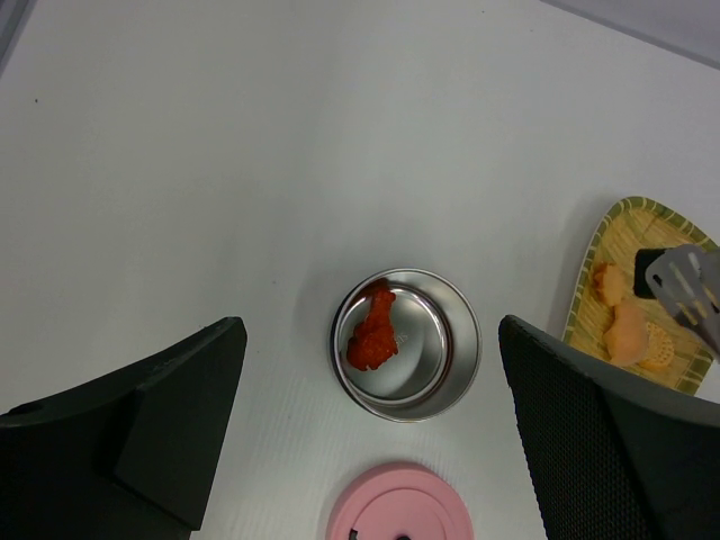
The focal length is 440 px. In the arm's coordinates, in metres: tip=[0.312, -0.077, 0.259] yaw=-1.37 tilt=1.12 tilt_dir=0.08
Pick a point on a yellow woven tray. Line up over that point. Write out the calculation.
Yellow woven tray: pixel (638, 222)
Where the gripper would land: (307, 356)
Error right in the picture ≈ 0.333 m
Error up in the picture ≈ 0.136 m
Picture right, in the arm's axes = (cos(yaw), sin(yaw)) = (cos(-1.37), sin(-1.37)) = (0.199, -0.980)
Picture up, in the arm's axes = (-sin(yaw), cos(yaw)) = (0.980, 0.199)
Move = error right × picture right + error up × picture up = 0.333 × (0.199, -0.980) + 0.136 × (0.980, 0.199) = (0.200, -0.299) m
New position = tip + move = (0.312, -0.077) + (0.200, -0.299) = (0.512, -0.376) m
Length of the move = √(0.200² + (-0.299)²) = 0.360 m
Lined up before the move (within 0.02 m)? 0.360 ≥ 0.02, so no
